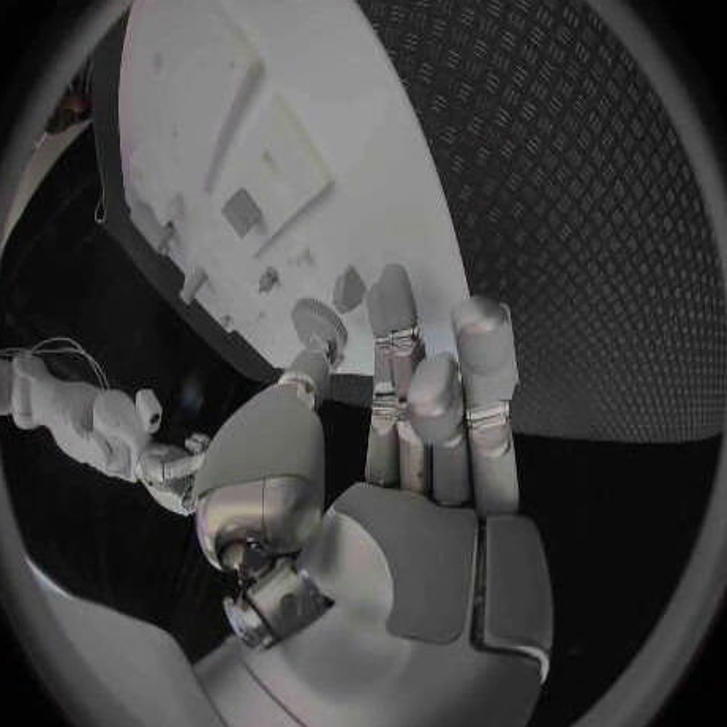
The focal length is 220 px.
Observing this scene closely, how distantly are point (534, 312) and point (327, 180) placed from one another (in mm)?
140

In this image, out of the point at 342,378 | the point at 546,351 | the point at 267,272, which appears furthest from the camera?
the point at 342,378

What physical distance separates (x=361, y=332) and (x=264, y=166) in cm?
13.5

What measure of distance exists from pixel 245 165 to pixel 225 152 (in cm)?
2.5

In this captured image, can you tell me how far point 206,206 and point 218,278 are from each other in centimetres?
7.8

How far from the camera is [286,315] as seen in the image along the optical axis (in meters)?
0.232

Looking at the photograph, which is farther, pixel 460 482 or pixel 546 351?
pixel 546 351

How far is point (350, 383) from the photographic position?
12.44 inches

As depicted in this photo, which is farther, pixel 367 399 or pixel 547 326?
pixel 367 399

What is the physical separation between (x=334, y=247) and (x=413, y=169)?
6.9 cm

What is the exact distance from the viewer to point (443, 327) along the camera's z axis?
152 millimetres

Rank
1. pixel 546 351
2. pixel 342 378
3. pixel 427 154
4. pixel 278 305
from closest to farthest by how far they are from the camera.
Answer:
1. pixel 427 154
2. pixel 546 351
3. pixel 278 305
4. pixel 342 378

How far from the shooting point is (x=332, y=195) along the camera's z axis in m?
0.108

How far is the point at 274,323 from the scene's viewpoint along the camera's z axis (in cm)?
26.2

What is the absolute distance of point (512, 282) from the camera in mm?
106

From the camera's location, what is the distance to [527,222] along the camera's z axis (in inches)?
3.09

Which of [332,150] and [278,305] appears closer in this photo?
[332,150]

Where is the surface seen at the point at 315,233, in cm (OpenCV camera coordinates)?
(-3.3, -7.1, 13.2)

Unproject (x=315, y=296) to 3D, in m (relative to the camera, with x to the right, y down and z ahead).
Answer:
(-0.044, -0.049, 0.185)

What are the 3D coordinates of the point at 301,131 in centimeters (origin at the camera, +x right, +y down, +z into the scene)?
(-3.2, -9.5, 8.2)

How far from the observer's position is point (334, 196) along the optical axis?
109mm

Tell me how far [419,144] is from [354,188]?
4.0 centimetres

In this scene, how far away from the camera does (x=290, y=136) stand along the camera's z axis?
0.081 m
